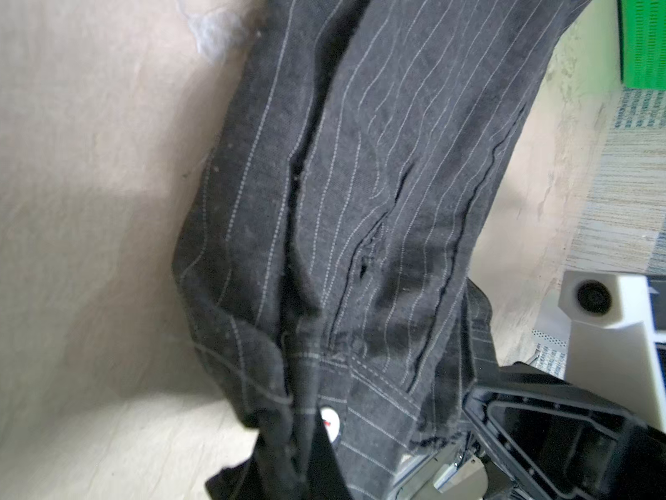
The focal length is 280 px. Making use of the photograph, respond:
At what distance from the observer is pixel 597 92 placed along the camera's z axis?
441mm

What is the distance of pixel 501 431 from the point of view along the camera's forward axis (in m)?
0.177

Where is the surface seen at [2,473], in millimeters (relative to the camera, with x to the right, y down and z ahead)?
(-90, 57, 65)

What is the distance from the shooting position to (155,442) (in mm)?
94

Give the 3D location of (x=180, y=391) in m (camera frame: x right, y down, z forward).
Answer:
(-0.056, 0.048, 0.097)

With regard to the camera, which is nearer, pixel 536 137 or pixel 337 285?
pixel 337 285

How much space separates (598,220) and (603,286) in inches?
22.16

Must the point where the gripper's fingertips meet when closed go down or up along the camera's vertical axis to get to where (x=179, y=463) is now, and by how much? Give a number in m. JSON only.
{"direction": "down", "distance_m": 0.030}

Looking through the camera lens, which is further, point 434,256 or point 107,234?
point 434,256

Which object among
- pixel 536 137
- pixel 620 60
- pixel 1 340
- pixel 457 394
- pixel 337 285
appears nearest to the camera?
pixel 1 340

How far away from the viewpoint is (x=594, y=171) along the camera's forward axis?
594 mm

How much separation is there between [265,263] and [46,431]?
7.7cm

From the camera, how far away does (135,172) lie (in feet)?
0.233

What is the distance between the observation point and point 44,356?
0.215 ft

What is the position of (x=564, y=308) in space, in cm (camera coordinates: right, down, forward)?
(15.7, 3.7, 22.0)

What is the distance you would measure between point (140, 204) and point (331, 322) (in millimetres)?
75

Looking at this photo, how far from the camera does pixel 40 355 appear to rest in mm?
65

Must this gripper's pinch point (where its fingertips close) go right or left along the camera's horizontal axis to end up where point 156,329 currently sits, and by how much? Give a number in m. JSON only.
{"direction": "left", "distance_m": 0.043}

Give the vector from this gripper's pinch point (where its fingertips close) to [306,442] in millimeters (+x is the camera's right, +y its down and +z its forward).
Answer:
(8, -4, -25)

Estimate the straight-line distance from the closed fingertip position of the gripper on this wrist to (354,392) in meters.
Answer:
0.032

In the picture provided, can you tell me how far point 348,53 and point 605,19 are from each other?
468 millimetres

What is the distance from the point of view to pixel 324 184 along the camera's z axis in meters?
0.095

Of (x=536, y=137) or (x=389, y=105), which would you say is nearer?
(x=389, y=105)

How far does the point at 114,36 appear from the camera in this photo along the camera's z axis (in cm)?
6.1

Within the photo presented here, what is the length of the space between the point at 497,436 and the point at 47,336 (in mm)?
219

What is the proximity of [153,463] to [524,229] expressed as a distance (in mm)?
402

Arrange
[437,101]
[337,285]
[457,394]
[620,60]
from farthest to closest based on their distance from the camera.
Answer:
[620,60] → [457,394] → [437,101] → [337,285]
